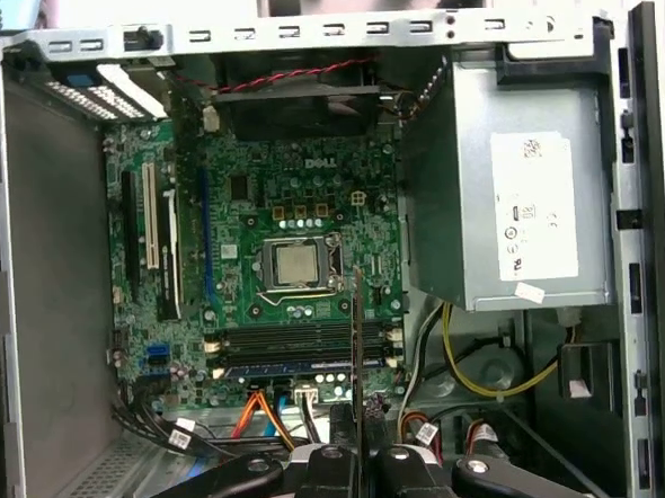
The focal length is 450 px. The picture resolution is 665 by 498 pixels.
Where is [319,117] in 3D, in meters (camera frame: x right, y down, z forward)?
(-0.008, -0.084, 0.285)

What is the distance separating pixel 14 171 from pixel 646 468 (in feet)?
1.28

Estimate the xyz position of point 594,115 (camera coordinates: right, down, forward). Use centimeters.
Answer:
(14.1, -7.2, 23.9)

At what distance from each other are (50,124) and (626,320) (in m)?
0.38

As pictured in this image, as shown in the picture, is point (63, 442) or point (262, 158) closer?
point (63, 442)

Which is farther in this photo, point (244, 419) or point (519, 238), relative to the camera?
point (244, 419)

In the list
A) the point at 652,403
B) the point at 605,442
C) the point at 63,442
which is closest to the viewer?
the point at 652,403

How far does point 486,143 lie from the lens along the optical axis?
0.781ft

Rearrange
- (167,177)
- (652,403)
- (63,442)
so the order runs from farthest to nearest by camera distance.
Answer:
(167,177) > (63,442) > (652,403)

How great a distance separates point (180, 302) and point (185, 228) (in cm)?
5.2

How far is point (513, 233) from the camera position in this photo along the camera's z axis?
0.24 m

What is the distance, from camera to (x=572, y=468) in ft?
0.92

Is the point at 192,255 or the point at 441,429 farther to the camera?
the point at 441,429

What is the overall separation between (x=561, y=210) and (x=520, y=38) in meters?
0.09

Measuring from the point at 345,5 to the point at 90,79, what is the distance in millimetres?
233

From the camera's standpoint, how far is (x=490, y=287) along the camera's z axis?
23.8 cm

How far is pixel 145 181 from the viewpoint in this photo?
359 millimetres

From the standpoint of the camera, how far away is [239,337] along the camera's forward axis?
371mm

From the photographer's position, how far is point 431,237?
1.011 feet

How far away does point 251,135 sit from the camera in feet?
0.99

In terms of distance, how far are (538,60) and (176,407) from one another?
1.181 ft

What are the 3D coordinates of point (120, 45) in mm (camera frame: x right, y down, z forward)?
(-104, -100, 216)

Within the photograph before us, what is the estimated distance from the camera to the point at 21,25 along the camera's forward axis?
0.35 metres
